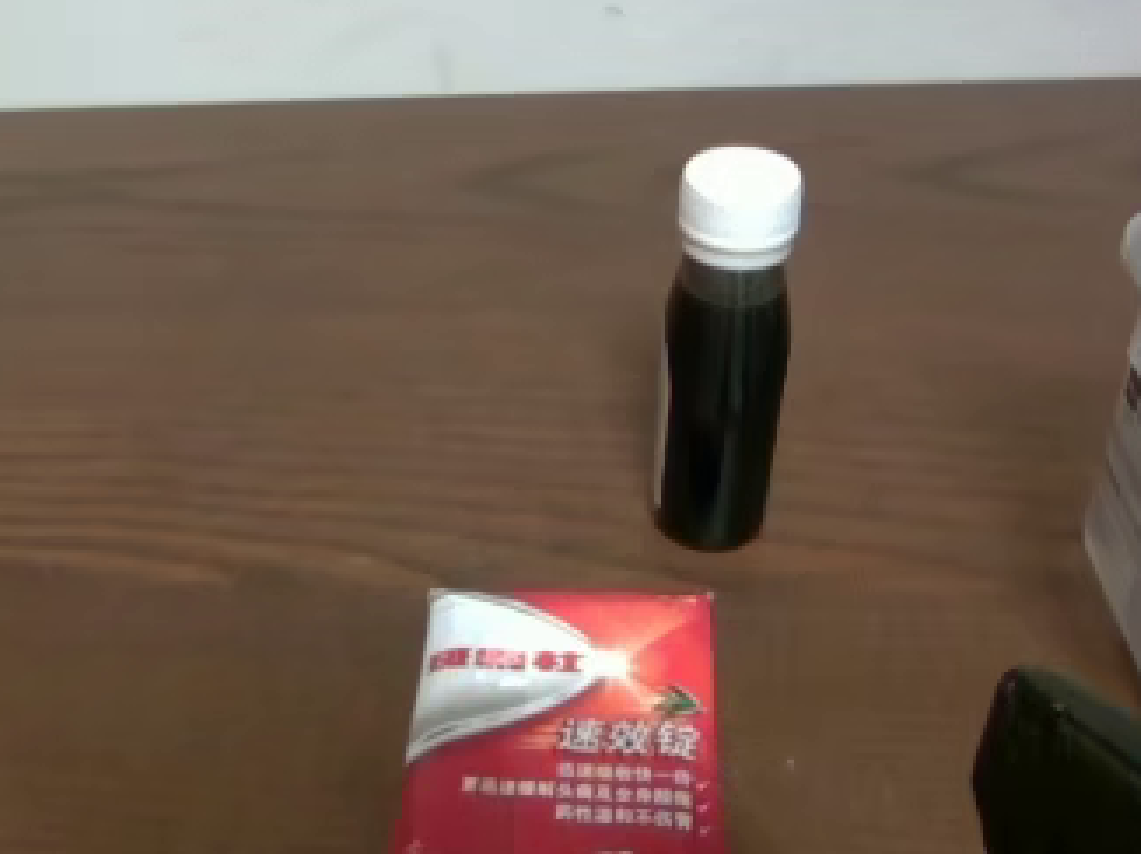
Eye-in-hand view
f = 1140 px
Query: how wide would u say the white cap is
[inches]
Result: 1.1in
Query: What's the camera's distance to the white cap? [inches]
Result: 11.0in
